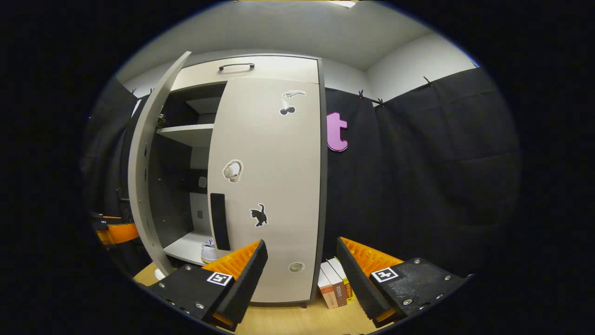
| d(the surface at (x=376, y=71), the surface at (x=246, y=144)) | 2.110 m |
| closer one (the surface at (x=376, y=71), the surface at (x=246, y=144)) | the surface at (x=246, y=144) |
| range to the surface at (x=200, y=263) | 0.290 m |
